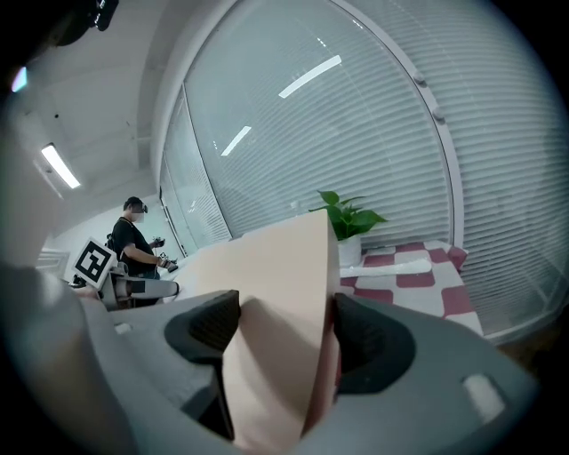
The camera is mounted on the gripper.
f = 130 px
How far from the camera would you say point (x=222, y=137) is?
614 mm from the camera.
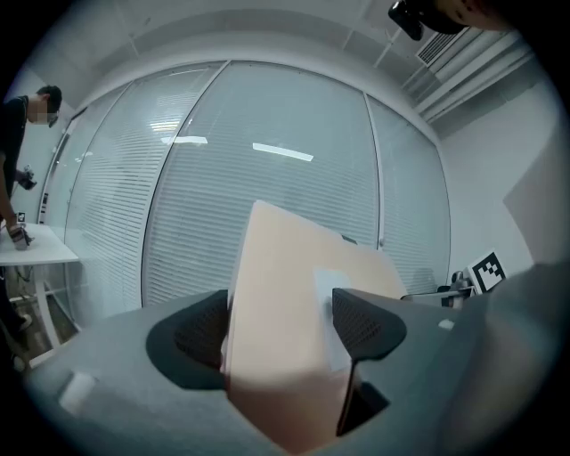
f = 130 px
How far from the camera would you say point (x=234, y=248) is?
495 mm from the camera.
